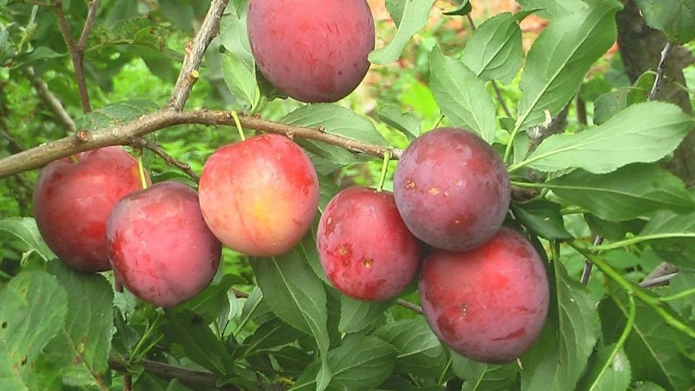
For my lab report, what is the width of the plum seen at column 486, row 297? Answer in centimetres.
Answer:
4.5
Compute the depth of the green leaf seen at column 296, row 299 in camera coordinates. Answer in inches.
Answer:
19.1
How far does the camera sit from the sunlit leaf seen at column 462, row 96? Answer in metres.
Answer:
0.468
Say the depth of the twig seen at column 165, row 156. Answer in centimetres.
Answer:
47.1
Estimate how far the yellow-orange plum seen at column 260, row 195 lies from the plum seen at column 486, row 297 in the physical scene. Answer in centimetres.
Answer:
9.0
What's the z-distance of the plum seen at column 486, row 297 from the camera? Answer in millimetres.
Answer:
429
